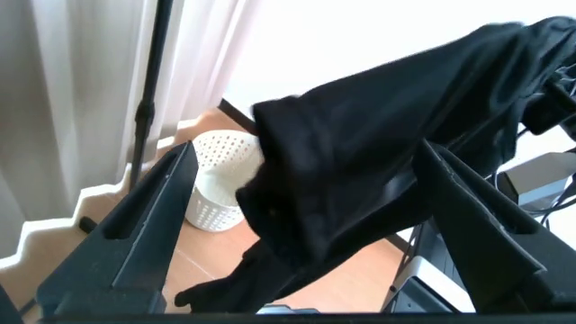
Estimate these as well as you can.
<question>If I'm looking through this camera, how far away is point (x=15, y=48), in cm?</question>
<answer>Looks like 55 centimetres.</answer>
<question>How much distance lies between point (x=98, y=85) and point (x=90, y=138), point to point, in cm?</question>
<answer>Roughly 22 centimetres.</answer>
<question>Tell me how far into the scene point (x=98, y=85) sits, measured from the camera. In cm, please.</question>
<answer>Estimated at 76 centimetres.</answer>
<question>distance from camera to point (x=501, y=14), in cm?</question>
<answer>Point (x=501, y=14) sits about 104 centimetres away.</answer>
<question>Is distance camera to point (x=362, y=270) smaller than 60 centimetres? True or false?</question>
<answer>False.</answer>
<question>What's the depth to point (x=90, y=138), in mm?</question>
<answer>Close to 894 millimetres.</answer>
